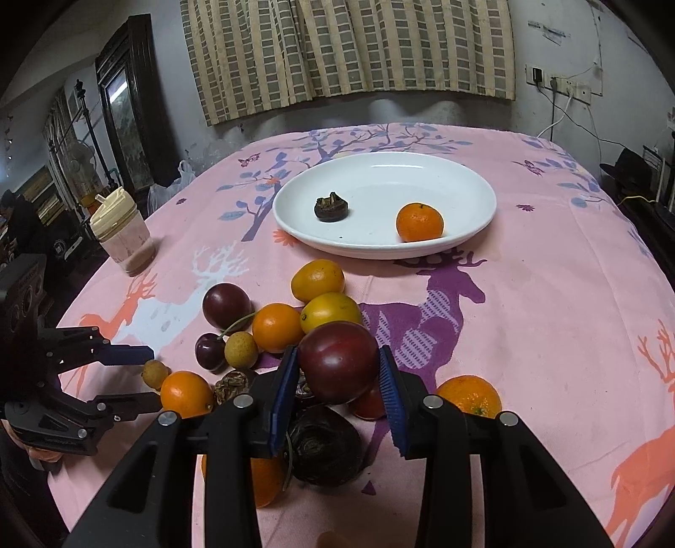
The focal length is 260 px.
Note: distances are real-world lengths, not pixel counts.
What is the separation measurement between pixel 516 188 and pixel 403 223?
235 millimetres

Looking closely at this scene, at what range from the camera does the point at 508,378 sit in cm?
13.6

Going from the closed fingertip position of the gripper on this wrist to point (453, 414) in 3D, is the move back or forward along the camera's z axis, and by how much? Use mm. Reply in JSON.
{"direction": "back", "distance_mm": 59}

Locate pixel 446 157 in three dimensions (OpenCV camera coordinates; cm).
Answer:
(19.0, -23.2, 39.2)

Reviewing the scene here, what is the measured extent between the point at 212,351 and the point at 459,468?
17.3cm

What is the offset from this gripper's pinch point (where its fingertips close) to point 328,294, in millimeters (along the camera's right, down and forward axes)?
(-8, -32, 41)

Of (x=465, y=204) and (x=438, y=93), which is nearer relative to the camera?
(x=465, y=204)

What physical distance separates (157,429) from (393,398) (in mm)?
84

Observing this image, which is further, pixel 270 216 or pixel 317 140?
pixel 317 140

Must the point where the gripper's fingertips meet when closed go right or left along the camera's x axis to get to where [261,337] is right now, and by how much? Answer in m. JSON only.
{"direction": "left", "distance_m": 0.054}

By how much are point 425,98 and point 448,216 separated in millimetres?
902

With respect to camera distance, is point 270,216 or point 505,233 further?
point 270,216

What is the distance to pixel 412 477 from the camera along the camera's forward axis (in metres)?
0.11

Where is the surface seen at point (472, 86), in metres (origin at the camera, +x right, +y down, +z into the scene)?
(0.458, -0.693, 0.605)

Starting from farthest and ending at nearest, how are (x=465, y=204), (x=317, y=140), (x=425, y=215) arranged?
(x=317, y=140)
(x=465, y=204)
(x=425, y=215)

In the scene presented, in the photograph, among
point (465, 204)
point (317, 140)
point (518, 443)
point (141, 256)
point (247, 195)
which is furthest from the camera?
point (317, 140)

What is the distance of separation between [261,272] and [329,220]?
0.10m

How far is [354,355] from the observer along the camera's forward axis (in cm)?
10.6

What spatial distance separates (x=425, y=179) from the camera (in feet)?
1.07

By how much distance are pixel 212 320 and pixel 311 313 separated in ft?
0.29

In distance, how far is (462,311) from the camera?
0.18 m

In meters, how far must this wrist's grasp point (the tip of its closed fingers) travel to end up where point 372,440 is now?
0.06

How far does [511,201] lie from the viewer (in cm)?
27.3

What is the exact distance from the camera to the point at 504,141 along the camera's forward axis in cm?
44.0

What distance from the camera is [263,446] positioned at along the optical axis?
0.06 meters

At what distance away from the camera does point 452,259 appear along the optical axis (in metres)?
0.22

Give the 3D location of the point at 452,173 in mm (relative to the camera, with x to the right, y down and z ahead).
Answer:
(155, -156, 306)
